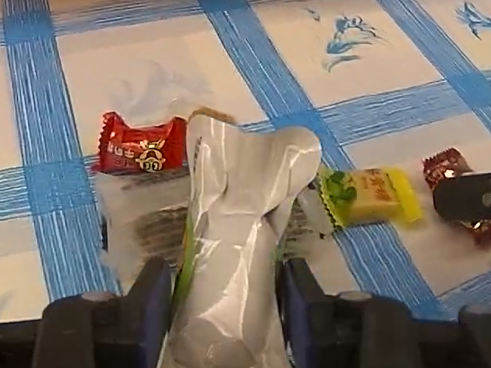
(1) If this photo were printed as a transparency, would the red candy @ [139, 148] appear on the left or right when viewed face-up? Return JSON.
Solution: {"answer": "left"}
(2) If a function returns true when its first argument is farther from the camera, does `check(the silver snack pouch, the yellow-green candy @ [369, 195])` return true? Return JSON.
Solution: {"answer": "no"}
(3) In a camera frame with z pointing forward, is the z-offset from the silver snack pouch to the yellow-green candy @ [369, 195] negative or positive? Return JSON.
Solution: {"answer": "positive"}
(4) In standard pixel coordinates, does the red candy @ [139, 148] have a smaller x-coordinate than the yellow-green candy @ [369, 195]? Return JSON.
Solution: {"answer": "yes"}
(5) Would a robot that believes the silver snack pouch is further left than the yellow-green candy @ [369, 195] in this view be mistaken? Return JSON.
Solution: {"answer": "no"}
